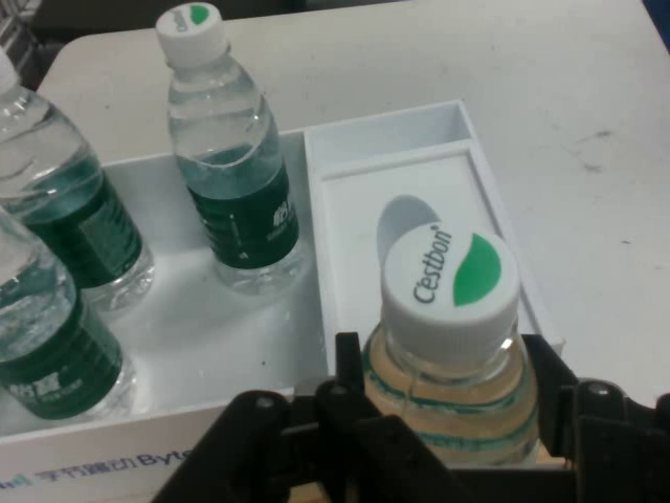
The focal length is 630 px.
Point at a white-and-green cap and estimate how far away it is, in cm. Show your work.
Position in the image: (192, 31)
Endpoints: (161, 44), (223, 24)
Apparent size = √((223 - 161)² + (44 - 24)²) = 65 px
Real size ≈ 3.1 cm
Distance = focal length × real size / apparent size = 630 × 3.1 / 65 = 30.0 cm
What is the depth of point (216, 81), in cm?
31.9
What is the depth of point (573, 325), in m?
0.381
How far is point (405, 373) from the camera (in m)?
0.152
